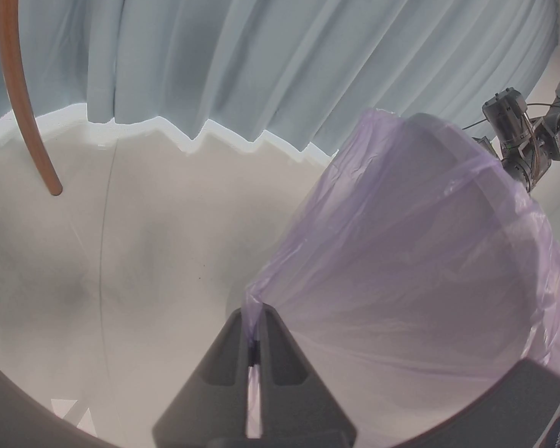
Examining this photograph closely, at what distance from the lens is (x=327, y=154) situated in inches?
31.12

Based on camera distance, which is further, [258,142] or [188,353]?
[258,142]

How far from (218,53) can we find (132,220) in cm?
36.7

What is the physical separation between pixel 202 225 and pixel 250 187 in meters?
0.179

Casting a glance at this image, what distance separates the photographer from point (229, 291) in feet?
1.096

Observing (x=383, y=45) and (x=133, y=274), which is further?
(x=383, y=45)

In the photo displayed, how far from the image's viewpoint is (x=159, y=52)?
0.282m

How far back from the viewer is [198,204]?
0.391m

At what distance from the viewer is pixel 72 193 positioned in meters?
0.240

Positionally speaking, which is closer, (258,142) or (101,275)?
(101,275)

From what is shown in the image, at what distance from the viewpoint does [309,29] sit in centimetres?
32.7

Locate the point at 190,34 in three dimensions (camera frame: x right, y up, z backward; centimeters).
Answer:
(-17.7, 40.5, -27.8)

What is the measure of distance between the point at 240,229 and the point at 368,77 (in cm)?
64.7

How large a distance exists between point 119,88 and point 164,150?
182 mm

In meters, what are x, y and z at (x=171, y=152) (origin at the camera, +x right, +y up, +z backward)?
(-0.267, 0.177, -0.421)

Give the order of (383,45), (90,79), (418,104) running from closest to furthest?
(90,79)
(383,45)
(418,104)

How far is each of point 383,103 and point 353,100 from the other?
179 mm

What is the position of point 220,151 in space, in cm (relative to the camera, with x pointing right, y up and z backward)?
(-16.5, 20.4, -51.7)

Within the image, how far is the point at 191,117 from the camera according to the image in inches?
16.01

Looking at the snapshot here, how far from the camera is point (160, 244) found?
1.001ft

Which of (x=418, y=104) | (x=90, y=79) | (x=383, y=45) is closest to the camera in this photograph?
(x=90, y=79)

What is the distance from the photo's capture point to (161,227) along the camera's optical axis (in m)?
0.319

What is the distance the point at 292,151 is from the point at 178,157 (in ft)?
1.430
